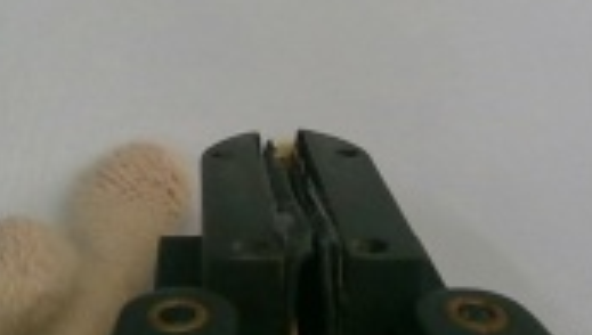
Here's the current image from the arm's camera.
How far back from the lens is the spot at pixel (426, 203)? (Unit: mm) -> Depth: 149 mm.
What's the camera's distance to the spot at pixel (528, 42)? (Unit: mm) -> The camera is 172 mm from the spot at pixel (528, 42).
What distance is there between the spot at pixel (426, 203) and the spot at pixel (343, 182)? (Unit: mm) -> Looks like 60 mm.
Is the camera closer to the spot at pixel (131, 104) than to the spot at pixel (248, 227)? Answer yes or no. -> no
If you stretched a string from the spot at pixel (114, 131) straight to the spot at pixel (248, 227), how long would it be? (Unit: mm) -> Close to 72 mm.
